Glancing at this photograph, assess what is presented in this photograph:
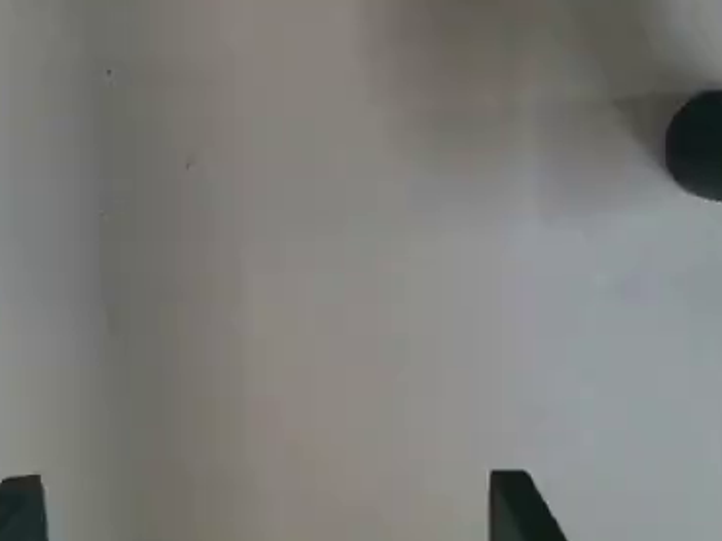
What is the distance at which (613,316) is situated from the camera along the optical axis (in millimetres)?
691

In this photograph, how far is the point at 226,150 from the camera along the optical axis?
625 mm

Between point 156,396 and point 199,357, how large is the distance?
0.05m

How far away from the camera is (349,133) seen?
2.072 feet

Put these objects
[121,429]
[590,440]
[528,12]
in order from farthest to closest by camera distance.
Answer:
[590,440], [121,429], [528,12]

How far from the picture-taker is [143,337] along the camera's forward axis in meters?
0.65

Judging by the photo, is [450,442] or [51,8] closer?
[51,8]

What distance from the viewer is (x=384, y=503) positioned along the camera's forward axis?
0.71 m

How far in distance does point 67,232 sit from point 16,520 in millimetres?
539

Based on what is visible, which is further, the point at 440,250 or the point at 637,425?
the point at 637,425

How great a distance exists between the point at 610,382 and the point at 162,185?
0.44m

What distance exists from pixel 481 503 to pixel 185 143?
423mm

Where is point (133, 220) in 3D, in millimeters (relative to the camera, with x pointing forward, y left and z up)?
(631, 194, 43)

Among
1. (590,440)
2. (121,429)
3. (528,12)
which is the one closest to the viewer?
(528,12)

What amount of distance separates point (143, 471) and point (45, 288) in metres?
0.19

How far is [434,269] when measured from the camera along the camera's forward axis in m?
0.67

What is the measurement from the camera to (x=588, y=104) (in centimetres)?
64.6

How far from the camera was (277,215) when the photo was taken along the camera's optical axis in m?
0.64

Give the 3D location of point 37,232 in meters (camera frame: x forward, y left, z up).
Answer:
(0.625, 0.276, 0.032)

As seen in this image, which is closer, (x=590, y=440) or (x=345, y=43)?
(x=345, y=43)

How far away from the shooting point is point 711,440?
2.384 ft

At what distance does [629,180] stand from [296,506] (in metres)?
0.42

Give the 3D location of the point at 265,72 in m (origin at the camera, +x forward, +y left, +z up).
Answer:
(0.613, 0.080, 0.165)
